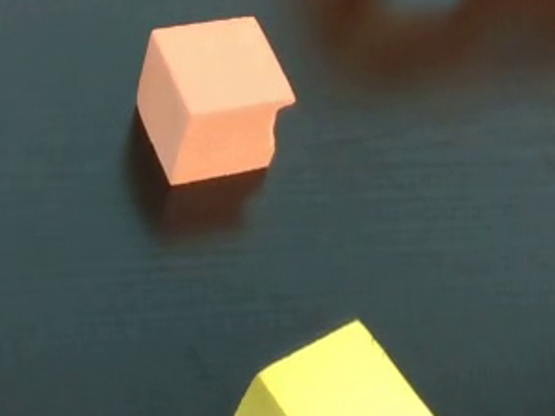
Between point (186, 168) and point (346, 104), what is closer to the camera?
point (186, 168)

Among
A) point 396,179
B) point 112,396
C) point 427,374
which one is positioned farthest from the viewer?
point 396,179

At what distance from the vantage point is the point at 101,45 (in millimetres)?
404

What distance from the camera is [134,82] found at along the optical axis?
1.301 ft

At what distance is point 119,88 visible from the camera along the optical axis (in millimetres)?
393

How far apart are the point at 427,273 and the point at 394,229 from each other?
2.0 centimetres

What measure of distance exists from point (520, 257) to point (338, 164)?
0.070m

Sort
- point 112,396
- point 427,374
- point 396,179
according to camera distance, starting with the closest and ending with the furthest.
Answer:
point 112,396 < point 427,374 < point 396,179

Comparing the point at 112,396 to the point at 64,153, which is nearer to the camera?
the point at 112,396

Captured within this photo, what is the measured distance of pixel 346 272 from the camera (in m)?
0.370

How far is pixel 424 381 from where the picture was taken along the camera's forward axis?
352mm

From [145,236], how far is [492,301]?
0.384ft

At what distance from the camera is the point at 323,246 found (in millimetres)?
374

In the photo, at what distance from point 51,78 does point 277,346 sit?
4.95 inches

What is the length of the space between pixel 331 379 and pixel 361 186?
10.8 cm

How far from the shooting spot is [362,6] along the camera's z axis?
451 mm

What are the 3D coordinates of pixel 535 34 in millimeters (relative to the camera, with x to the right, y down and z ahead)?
(105, -71, 464)

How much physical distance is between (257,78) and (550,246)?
121mm

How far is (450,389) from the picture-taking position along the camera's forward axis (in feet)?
1.156

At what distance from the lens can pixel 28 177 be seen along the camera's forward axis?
361 millimetres

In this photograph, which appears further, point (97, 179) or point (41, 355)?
point (97, 179)

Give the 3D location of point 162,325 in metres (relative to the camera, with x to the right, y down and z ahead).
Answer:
(-0.035, 0.036, 0.340)

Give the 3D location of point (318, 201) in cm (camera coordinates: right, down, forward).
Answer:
(1.4, -0.2, 38.5)
